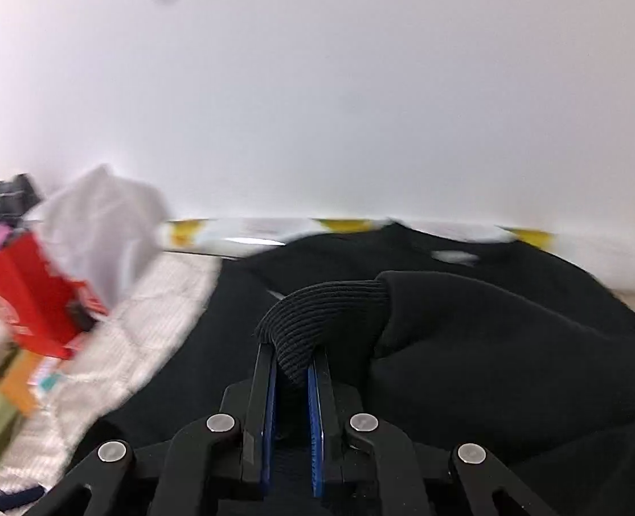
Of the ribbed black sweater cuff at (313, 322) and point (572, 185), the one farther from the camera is point (572, 185).
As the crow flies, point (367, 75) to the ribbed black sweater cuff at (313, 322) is 337 mm.
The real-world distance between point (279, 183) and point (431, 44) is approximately 270 mm.
